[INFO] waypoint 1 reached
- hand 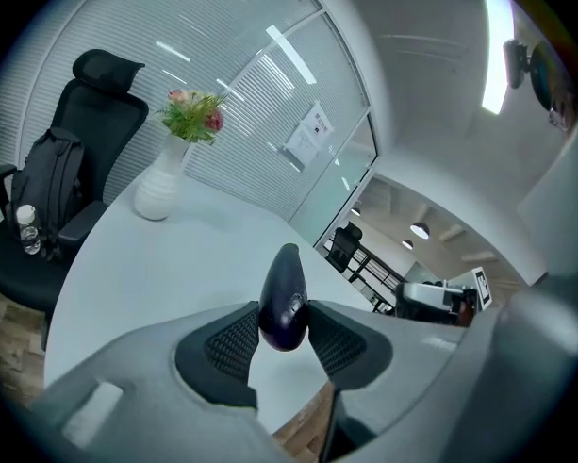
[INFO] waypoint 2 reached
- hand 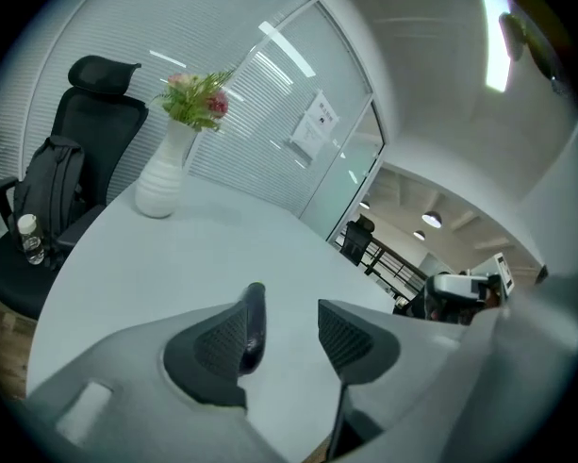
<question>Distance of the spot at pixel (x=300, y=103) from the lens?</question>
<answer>About 81 centimeters.</answer>
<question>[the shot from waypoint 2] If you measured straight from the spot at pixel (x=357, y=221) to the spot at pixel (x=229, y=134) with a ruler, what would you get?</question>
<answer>About 171 centimeters.</answer>
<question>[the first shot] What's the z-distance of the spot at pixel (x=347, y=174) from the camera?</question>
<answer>About 175 centimeters.</answer>
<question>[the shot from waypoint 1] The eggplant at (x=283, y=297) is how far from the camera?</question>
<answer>About 10 centimeters.</answer>
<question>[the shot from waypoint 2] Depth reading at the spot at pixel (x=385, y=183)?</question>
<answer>About 438 centimeters.</answer>
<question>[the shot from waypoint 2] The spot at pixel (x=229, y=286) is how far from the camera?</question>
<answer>About 23 centimeters.</answer>
